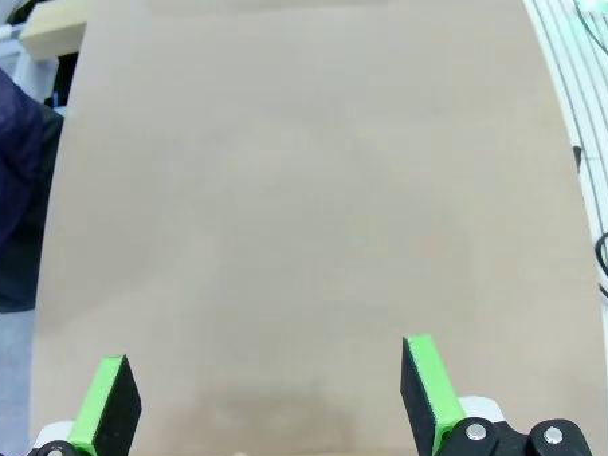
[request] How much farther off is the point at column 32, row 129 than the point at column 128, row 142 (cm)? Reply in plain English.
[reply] The extra depth of the point at column 32, row 129 over the point at column 128, row 142 is 8.8 centimetres.
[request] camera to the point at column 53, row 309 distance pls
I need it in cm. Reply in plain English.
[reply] The point at column 53, row 309 appears at a camera distance of 45.9 centimetres.
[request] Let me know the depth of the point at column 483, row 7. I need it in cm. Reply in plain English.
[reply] The z-distance from the camera to the point at column 483, row 7 is 56.9 centimetres.
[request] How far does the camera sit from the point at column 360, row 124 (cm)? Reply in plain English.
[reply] The range from the camera to the point at column 360, row 124 is 51.6 centimetres.
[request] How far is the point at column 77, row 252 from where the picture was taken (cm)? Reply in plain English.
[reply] The depth of the point at column 77, row 252 is 47.8 centimetres.
